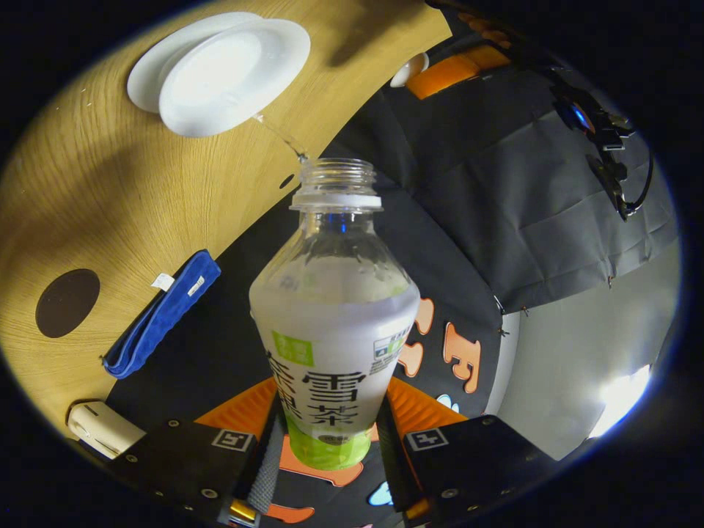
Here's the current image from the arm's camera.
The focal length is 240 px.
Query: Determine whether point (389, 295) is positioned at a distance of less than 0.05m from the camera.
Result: no
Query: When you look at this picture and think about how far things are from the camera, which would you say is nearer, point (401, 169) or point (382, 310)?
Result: point (382, 310)
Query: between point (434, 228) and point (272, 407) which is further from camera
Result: point (434, 228)
